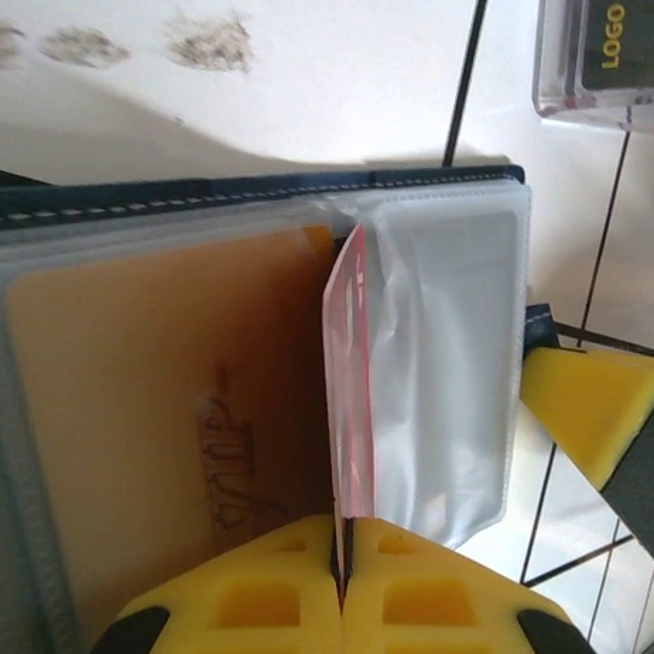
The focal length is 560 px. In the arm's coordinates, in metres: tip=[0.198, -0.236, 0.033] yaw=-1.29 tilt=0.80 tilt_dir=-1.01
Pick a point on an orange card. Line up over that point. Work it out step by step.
Orange card: at (154, 410)
Where the gripper would land: (291, 514)
Offset right in the image ≈ -0.024 m
Offset up in the image ≈ 0.027 m
Image right, in the arm's axes = (cos(yaw), sin(yaw)) = (cos(-1.29), sin(-1.29)) = (0.277, -0.961)
Image up, in the arm's axes = (-sin(yaw), cos(yaw)) = (0.961, 0.277)
Move = offset right × image right + offset up × image up = -0.024 × (0.277, -0.961) + 0.027 × (0.961, 0.277) = (0.019, 0.031) m
New position = tip + move = (0.198, -0.236) + (0.019, 0.031) = (0.217, -0.205) m
Distance to move = √(0.019² + 0.031²) = 0.036 m
Lined up to begin with (within 0.02 m)? 0.036 ≥ 0.02, so no
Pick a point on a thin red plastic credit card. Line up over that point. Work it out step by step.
Thin red plastic credit card: at (349, 382)
Where the gripper would land: (291, 514)
Offset right in the image ≈ 0.010 m
Offset up in the image ≈ 0.025 m
Image right, in the arm's axes = (cos(yaw), sin(yaw)) = (cos(-1.29), sin(-1.29)) = (0.277, -0.961)
Image up, in the arm's axes = (-sin(yaw), cos(yaw)) = (0.961, 0.277)
Move = offset right × image right + offset up × image up = 0.010 × (0.277, -0.961) + 0.025 × (0.961, 0.277) = (0.027, -0.003) m
New position = tip + move = (0.198, -0.236) + (0.027, -0.003) = (0.225, -0.239) m
Distance to move = √(0.027² + (-0.003)²) = 0.027 m
Lined up to begin with (within 0.02 m)? 0.027 ≥ 0.02, so no
